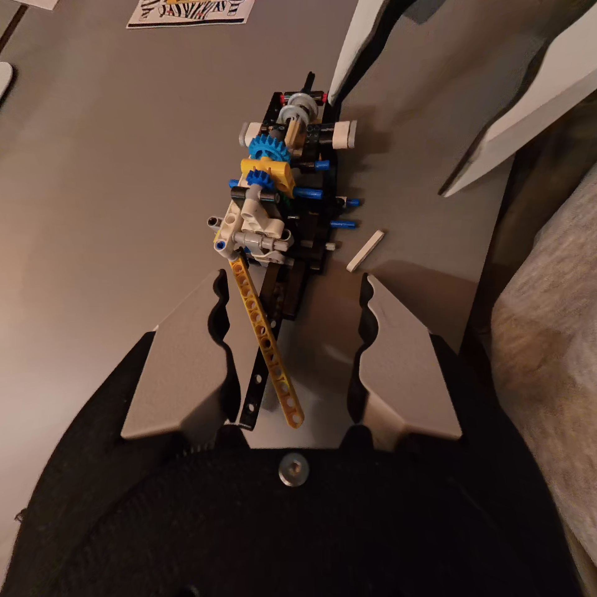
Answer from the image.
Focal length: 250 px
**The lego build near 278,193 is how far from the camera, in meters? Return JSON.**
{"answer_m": 0.12}

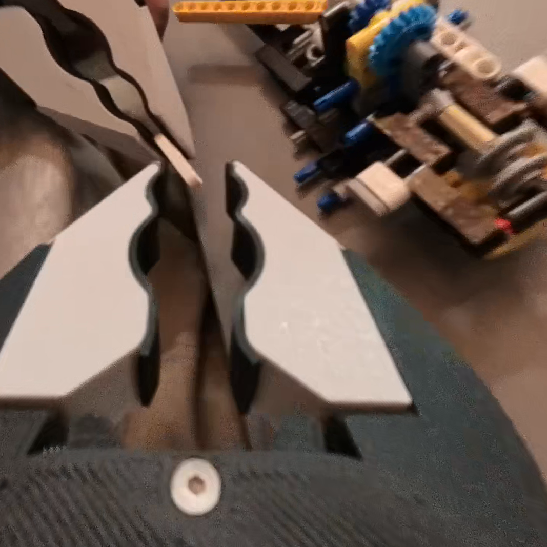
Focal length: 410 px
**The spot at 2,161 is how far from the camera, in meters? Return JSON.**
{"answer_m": 0.16}

